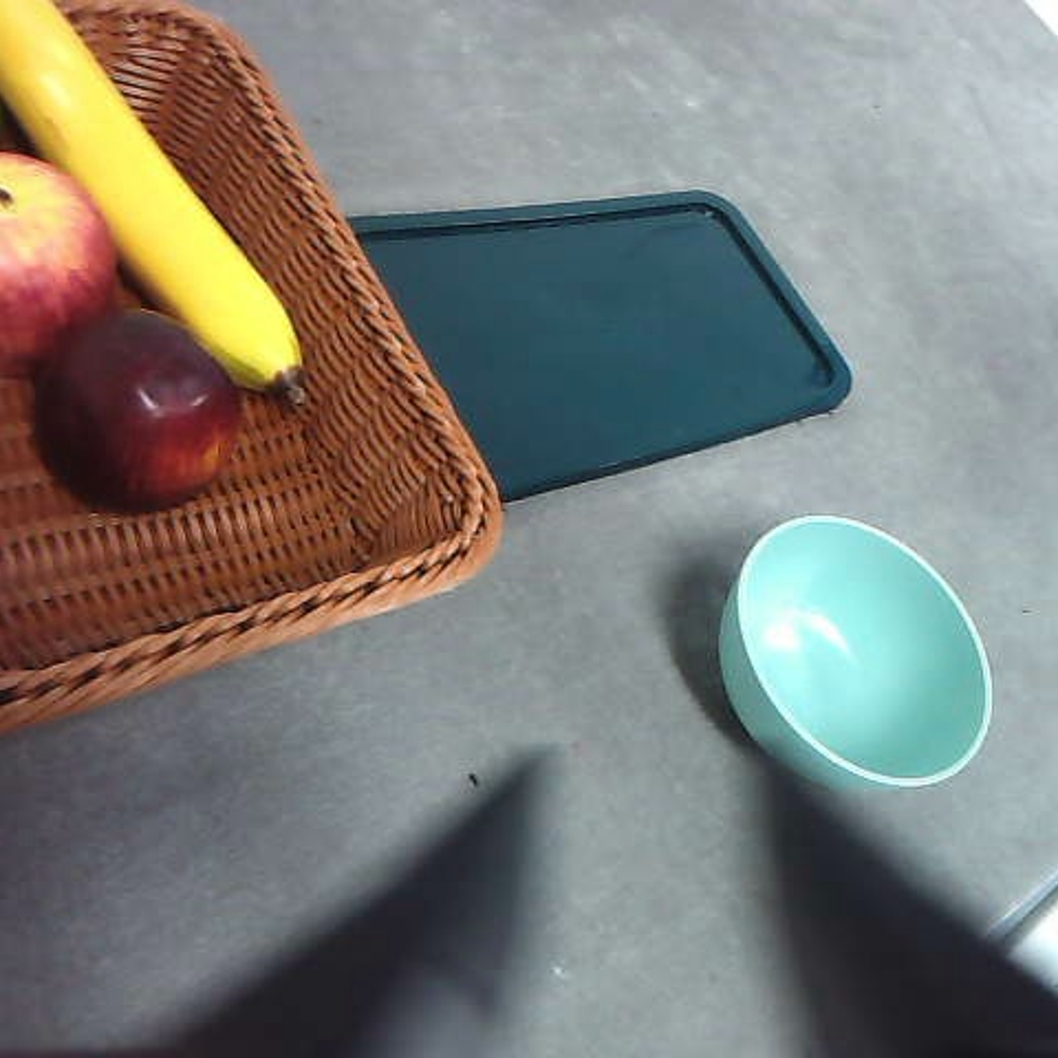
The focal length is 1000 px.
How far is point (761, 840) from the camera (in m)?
0.102
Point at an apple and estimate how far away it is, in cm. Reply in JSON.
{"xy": [7, 252], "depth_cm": 31.9}
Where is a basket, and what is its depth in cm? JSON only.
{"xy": [263, 508], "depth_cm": 38.0}
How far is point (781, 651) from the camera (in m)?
0.459
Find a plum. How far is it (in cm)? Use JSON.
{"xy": [139, 406], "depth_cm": 31.6}
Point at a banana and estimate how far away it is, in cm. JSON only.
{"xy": [139, 186], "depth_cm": 37.8}
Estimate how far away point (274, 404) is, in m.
0.404
